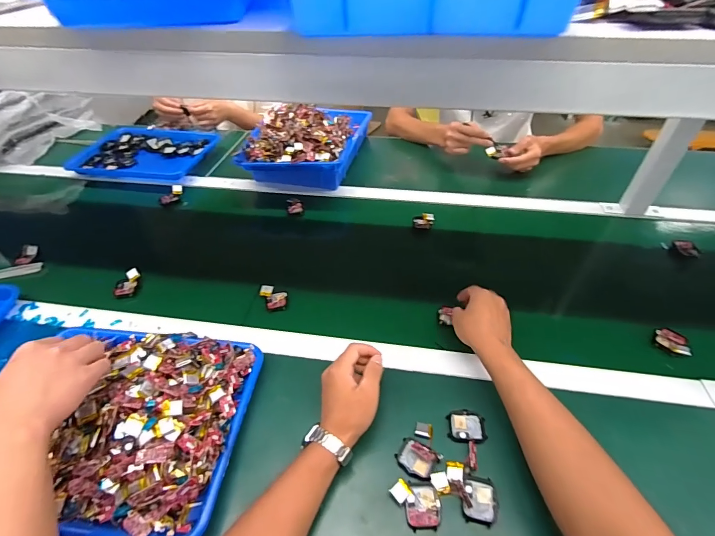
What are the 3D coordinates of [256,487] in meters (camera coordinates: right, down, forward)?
(-0.125, 0.270, 0.445)

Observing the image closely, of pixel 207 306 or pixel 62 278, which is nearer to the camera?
pixel 207 306

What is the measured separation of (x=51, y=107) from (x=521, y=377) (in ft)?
4.385

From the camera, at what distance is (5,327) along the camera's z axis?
0.586 meters

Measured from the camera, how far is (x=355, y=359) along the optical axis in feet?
1.498

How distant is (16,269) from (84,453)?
483 mm

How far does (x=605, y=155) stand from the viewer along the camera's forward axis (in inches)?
34.61

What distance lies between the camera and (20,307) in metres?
0.611

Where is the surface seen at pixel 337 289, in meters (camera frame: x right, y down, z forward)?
(-0.048, 0.053, 0.879)

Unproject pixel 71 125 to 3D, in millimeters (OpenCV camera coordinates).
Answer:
(-848, -423, 1075)

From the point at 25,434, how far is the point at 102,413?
0.093m

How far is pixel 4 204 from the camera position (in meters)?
1.041

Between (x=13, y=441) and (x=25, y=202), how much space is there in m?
0.979

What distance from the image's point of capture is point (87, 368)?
393 mm

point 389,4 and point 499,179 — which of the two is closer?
point 389,4

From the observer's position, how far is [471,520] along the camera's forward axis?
39.6cm

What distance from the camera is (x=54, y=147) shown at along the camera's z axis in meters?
1.021

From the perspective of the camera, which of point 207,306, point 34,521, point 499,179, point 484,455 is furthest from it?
point 499,179

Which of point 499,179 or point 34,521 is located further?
point 499,179

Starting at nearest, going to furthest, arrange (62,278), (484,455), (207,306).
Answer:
(484,455) < (207,306) < (62,278)

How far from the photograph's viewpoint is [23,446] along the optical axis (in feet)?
1.050

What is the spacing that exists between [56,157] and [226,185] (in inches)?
20.64

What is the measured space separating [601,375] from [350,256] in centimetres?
54.1
